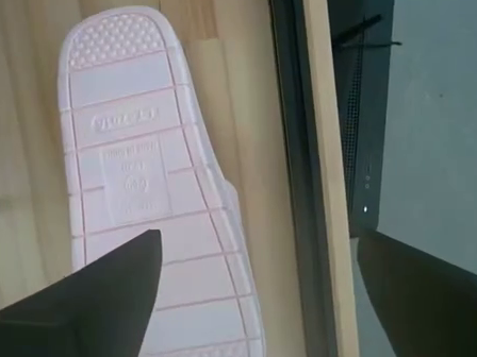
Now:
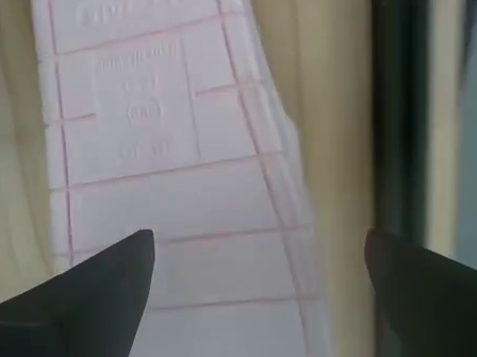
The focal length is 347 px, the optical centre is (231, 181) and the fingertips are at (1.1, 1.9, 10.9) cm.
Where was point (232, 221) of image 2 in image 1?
[193, 251]
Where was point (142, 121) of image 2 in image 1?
[134, 191]
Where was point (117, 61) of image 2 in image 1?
[118, 153]
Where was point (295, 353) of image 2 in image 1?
[236, 333]
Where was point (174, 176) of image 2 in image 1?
[154, 225]
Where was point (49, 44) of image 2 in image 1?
[72, 142]
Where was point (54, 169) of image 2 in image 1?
[76, 223]
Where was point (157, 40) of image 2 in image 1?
[143, 140]
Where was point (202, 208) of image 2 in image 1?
[173, 244]
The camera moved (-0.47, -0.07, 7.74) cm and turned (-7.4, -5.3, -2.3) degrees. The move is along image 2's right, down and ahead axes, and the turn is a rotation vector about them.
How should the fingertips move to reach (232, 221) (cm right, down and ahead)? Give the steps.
Match in image 1: (193, 251)
Lens distortion: small
With the camera's turn undone = (193, 251) rotated by (7.4, 5.3, 2.3) degrees = (224, 204)
Disparity in y = 204 - 221 = -17 px
Pixels from centre = 204 - 181 = 23 px
Depth = (focal length * move down - pixels from centre * move ahead) / disparity = (347 * (-0.07) - 23 * 7.74) / (-17) = (-24.29 - 178.02) / (-17) = -202.31 / (-17) = 11.9 cm
Right of the camera = (x - centre x) * depth / focal length = (232 - 231) * 11.9 / 347 = 0.0 cm
Down from the camera = (y - centre y) * depth / focal length = (221 - 181) * 11.9 / 347 = 1.4 cm
Offset = (right, down, depth) - fingertips = (0.0, 1.4, 11.9) - (1.1, 1.9, 10.9) = (-1.1, -0.5, 1.0) cm
If I closed now, would that point be between the fingertips? maybe
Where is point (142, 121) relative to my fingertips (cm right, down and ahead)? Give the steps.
Match in image 1: (134, 191)
Lens distortion: small
With the camera's turn undone = (134, 191) rotated by (7.4, 5.3, 2.3) degrees = (168, 143)
Disparity in x = 168 - 142 = 26 px
Pixels from centre = 168 - 231 = -63 px
Depth = (focal length * move right - pixels from centre * move ahead) / disparity = (347 * (-0.47) - (-63) * 7.74) / 26 = (-163.09 - (-487.62)) / 26 = 324.53 / 26 = 12.5 cm
Right of the camera = (x - centre x) * depth / focal length = (142 - 231) * 12.5 / 347 = -3.2 cm
Down from the camera = (y - centre y) * depth / focal length = (121 - 181) * 12.5 / 347 = -2.2 cm
Offset = (right, down, depth) - fingertips = (-3.2, -2.2, 12.5) - (1.1, 1.9, 10.9) = (-4.3, -4.1, 1.6) cm
If I closed now, would that point be between the fingertips? no
